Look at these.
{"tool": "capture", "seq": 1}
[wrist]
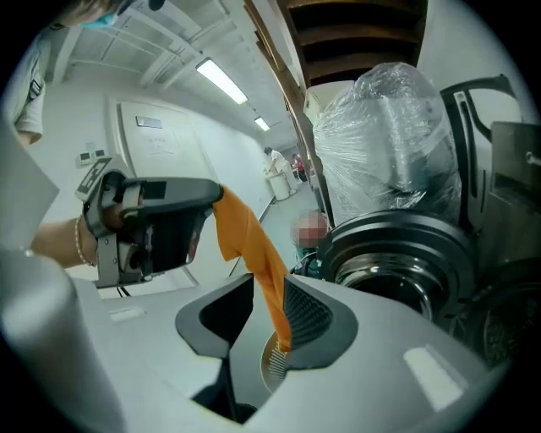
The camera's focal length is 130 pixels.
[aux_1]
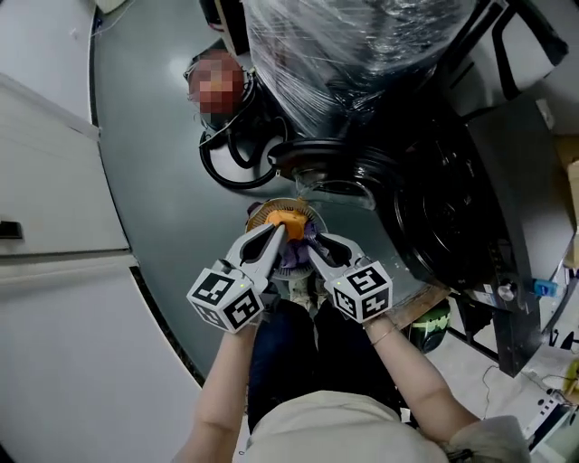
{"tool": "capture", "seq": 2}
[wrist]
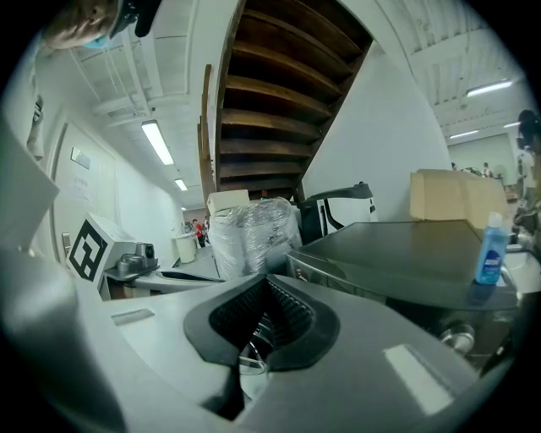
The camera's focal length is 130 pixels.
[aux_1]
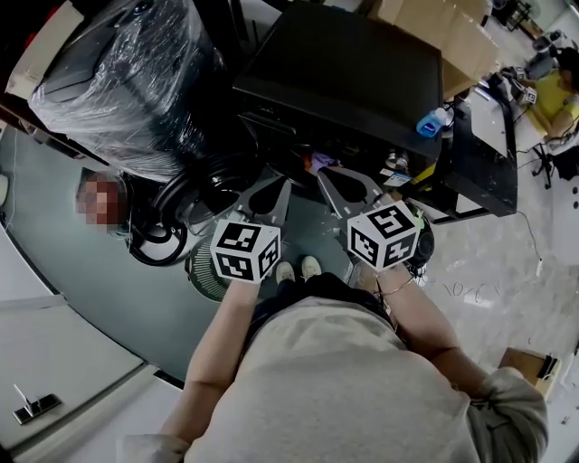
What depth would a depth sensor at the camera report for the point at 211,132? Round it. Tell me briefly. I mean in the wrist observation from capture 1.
The scene depth at the point at 211,132 is 175 cm.
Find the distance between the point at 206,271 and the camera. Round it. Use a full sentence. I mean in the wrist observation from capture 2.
The z-distance from the camera to the point at 206,271 is 239 cm.
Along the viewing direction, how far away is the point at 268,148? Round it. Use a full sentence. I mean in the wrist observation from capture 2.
The estimated depth of the point at 268,148 from the camera is 125 cm.
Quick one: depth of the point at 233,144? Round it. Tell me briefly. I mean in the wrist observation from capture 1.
The depth of the point at 233,144 is 240 cm.
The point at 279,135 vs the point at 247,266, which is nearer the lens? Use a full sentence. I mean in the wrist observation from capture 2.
Of the point at 279,135 and the point at 247,266, the lower depth value goes to the point at 247,266.
